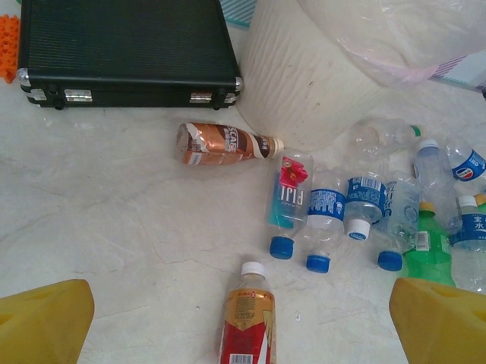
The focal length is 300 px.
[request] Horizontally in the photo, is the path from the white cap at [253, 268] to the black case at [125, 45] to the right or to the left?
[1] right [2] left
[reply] [2]
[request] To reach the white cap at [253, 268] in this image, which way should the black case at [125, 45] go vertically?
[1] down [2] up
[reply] [1]
